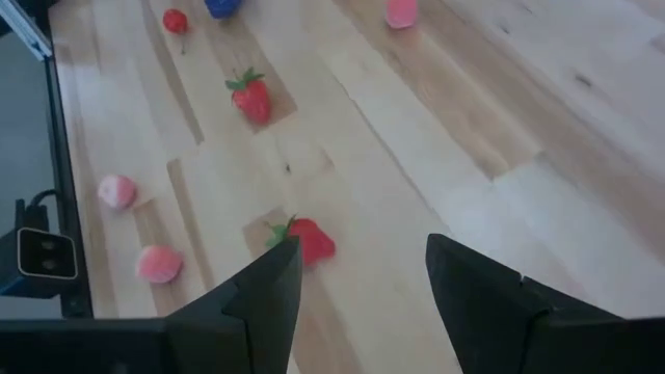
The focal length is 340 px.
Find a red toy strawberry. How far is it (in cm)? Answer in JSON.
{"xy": [250, 97], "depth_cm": 28.9}
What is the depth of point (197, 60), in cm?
36.0
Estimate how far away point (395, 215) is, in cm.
24.4
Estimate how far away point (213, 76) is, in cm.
34.5
